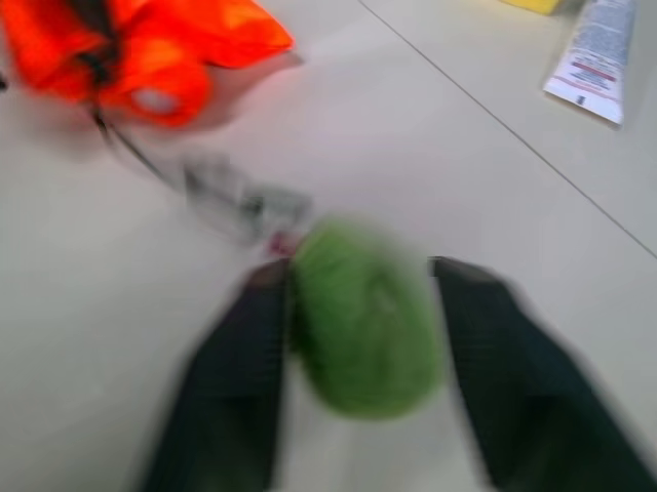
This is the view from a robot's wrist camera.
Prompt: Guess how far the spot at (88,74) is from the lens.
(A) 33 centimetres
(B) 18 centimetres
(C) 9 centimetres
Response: B

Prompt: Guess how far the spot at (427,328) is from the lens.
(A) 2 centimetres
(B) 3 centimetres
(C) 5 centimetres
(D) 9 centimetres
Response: D

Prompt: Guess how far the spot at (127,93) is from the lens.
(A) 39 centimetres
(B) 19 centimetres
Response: B

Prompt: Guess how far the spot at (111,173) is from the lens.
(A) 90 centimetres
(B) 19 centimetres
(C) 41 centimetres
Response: B

